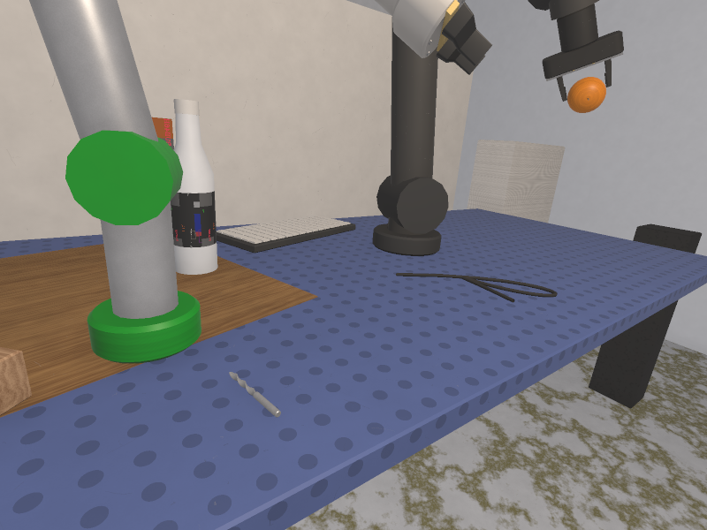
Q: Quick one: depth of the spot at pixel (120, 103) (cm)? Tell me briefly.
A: About 28.3 centimeters from the camera.
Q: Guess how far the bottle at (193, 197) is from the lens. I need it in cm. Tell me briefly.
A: Looks like 50.9 centimeters.
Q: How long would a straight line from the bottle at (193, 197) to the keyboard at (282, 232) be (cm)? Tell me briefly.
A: My estimate is 25.4 centimeters.
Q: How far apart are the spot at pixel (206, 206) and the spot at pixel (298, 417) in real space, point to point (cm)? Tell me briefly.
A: Just about 35.0 centimeters.
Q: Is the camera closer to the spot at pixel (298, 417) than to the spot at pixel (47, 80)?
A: Yes
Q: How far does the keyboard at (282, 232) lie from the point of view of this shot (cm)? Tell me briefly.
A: 75.0 centimeters, roughly.
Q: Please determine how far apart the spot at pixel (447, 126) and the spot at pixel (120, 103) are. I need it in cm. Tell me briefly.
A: Best guess: 122.2 centimeters.
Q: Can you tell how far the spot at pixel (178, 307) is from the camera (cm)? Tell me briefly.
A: The camera is 35.8 centimeters from the spot at pixel (178, 307).
